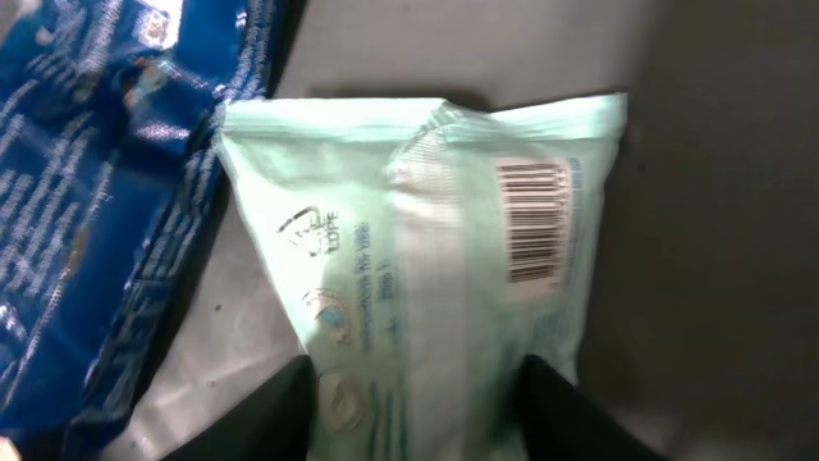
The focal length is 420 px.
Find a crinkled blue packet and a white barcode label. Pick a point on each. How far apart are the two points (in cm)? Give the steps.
Crinkled blue packet: at (120, 71), depth ≈ 9.2 cm
White barcode label: at (535, 179), depth ≈ 8.3 cm
Difference across the image ≈ 9.4 cm
Depth difference = 9.2 - 8.3 = 0.9 cm
Straight-line distance = √(difference across the image² + depth difference²) = √(9.4² + 0.9²) = 9.4 cm
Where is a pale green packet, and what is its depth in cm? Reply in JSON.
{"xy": [422, 202], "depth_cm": 8.1}
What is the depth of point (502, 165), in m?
0.083
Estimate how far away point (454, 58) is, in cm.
10.0
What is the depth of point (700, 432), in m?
0.108
